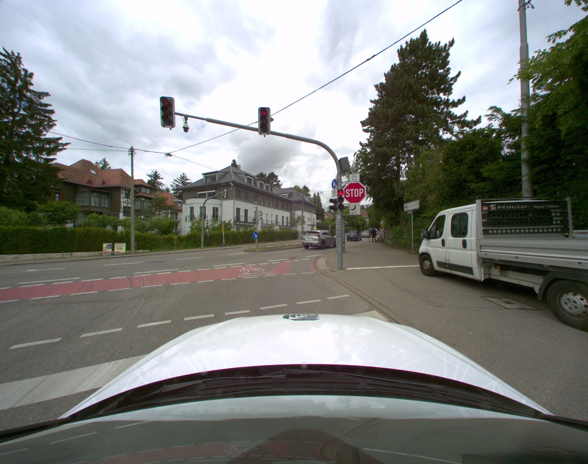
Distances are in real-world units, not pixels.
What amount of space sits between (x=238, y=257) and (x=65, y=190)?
1780 inches

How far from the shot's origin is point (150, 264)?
11.6 meters

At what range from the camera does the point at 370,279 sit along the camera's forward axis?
683 centimetres

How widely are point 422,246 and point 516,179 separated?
3.75 m

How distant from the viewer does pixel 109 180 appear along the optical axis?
43255mm

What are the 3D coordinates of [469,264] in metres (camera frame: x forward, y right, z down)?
(5.41, 4.21, 0.82)

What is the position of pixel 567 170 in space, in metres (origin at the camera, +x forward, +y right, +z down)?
(6.09, 7.46, -1.65)

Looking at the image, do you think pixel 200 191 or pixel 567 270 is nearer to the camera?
pixel 567 270

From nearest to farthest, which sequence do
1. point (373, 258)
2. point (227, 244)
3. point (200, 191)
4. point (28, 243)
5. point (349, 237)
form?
1. point (373, 258)
2. point (28, 243)
3. point (227, 244)
4. point (349, 237)
5. point (200, 191)

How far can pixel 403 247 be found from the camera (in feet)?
52.1

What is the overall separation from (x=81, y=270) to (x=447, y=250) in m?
14.4

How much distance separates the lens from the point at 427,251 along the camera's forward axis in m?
7.21

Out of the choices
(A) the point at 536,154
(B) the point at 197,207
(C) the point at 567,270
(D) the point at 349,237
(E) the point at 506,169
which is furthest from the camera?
(B) the point at 197,207

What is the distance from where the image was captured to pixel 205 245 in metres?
26.2

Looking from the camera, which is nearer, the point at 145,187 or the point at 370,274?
the point at 370,274

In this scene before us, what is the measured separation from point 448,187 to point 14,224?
118ft

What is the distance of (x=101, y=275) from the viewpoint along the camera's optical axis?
27.7 ft

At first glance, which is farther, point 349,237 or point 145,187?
point 145,187

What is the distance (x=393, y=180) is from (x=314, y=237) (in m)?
8.89

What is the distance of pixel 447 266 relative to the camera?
6.28 meters

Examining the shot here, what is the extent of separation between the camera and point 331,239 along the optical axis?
2028 cm

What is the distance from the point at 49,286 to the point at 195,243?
19.1 m

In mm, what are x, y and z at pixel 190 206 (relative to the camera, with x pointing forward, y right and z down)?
(35525, -17419, -3916)
